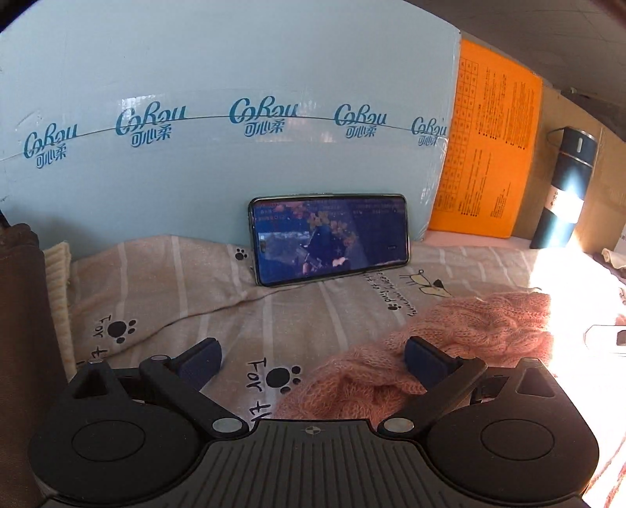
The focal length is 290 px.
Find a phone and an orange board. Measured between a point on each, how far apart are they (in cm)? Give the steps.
Phone: at (322, 235), depth ≈ 25.2 cm
Orange board: at (499, 94), depth ≈ 29.3 cm
Difference in the image plane ≈ 33.3 cm
Depth difference = 29.3 − 25.2 = 4.1 cm
Straight-line distance = √(difference in the image plane² + depth difference²) = √(33.3² + 4.1²) = 33.6 cm
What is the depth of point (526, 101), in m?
0.293
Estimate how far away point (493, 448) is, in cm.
4.6
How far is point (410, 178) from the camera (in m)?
0.286
